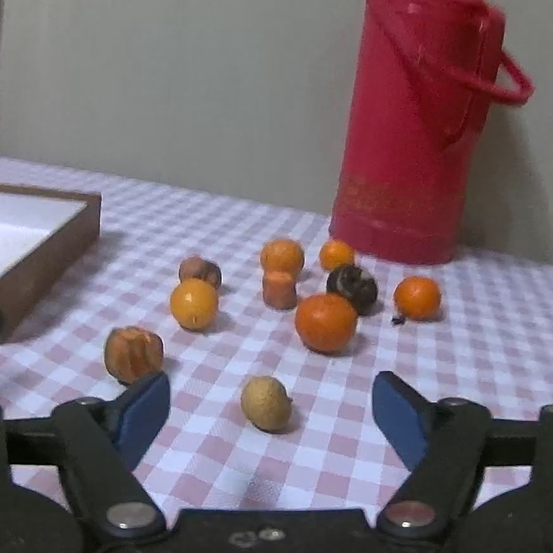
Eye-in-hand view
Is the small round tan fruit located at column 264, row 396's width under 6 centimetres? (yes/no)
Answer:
yes
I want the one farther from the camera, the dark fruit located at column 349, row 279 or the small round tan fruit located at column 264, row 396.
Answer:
the dark fruit
